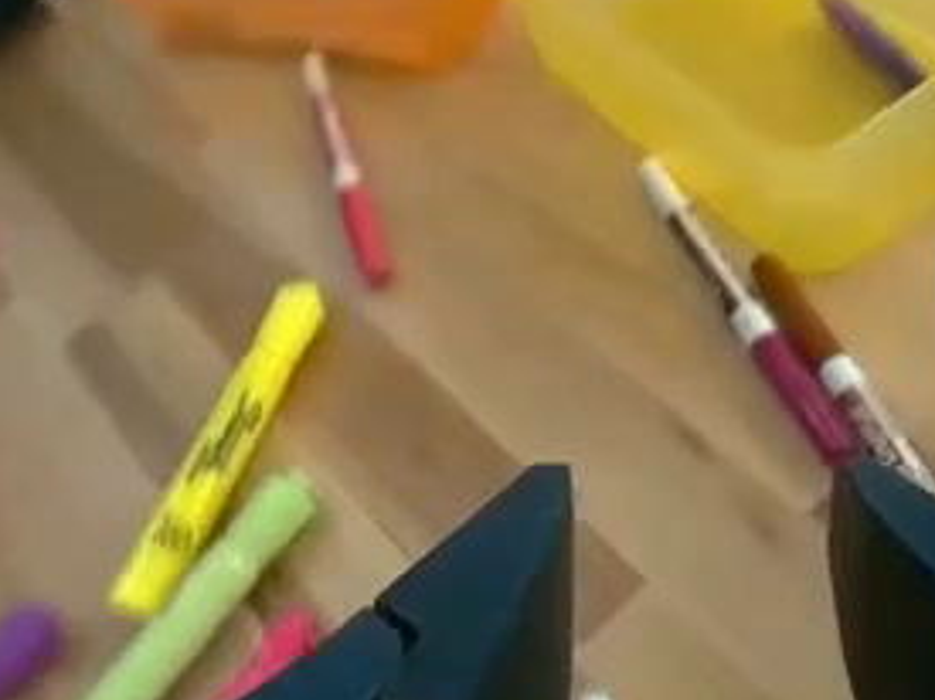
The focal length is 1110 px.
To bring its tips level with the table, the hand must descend 0.187 metres.
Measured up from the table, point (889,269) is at 0.000 metres.
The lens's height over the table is 0.286 metres.
